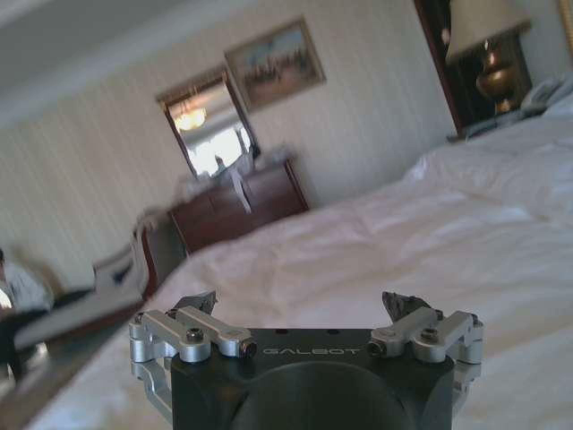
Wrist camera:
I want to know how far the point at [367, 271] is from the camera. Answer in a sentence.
From the viewpoint of this photo, the point at [367, 271] is 2.3 ft away.
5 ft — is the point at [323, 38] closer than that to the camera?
no
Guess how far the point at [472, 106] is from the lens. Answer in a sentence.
From where the picture was taken, the point at [472, 106] is about 10.0 ft away.
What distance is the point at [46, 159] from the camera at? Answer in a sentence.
From the viewpoint of this photo, the point at [46, 159] is 11.5 ft away.
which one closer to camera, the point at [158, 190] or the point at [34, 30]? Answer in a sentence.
For the point at [158, 190] versus the point at [34, 30], closer to the camera is the point at [34, 30].
